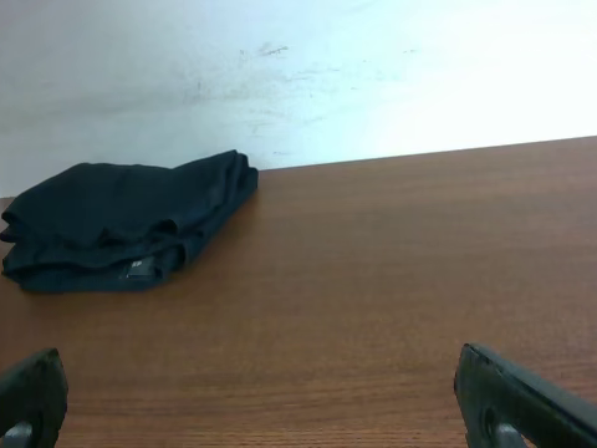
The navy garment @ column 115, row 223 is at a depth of 47.6 cm.
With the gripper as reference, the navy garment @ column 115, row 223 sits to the left.
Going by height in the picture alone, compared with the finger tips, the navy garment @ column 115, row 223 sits higher.
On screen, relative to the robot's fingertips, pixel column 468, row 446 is lower.
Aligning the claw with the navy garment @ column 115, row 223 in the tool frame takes 17.6 cm to the left and 13.5 cm down.
